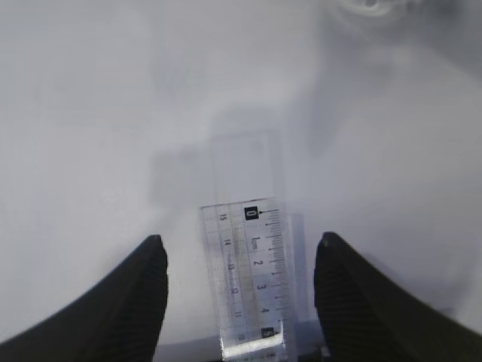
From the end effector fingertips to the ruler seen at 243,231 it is 2.1 centimetres.
